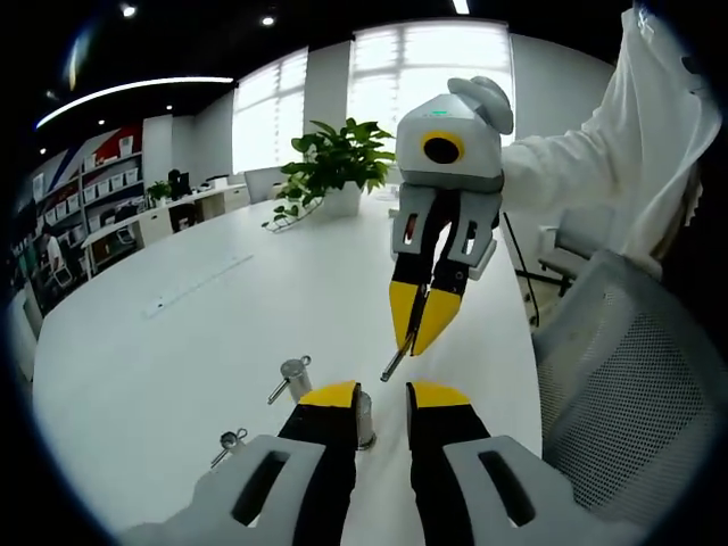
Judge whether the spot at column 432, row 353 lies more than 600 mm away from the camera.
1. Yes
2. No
2
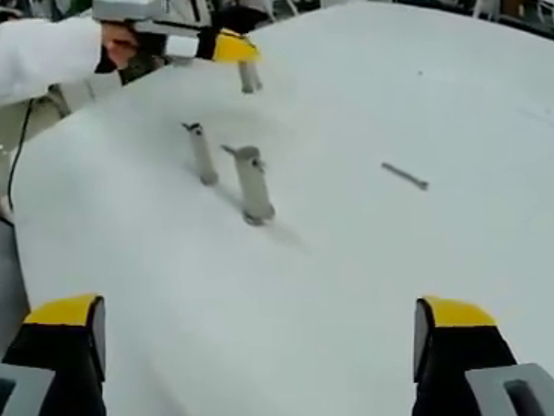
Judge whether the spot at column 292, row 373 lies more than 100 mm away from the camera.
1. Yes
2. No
1
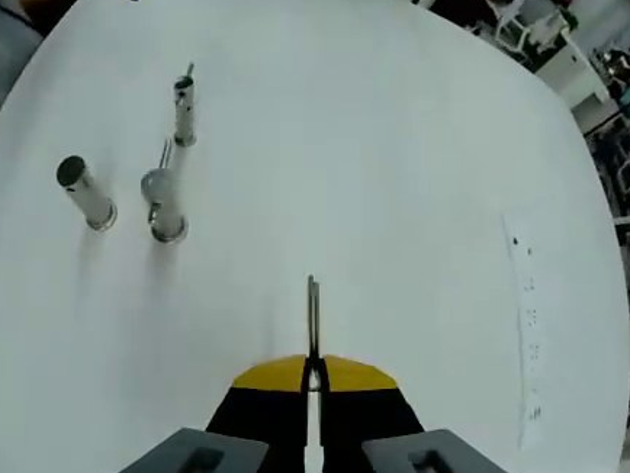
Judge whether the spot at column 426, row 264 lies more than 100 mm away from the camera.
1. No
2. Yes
2
